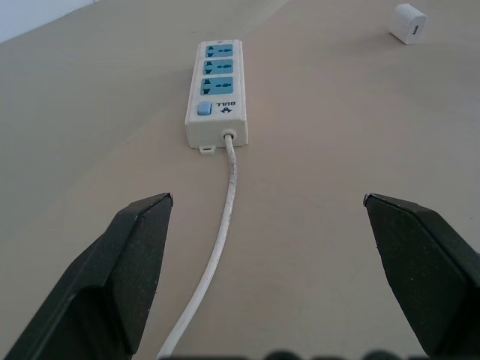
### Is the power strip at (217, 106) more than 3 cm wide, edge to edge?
Yes.

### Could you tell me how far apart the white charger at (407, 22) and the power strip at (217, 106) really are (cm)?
Approximately 31 cm.

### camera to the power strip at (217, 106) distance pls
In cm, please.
Approximately 27 cm.

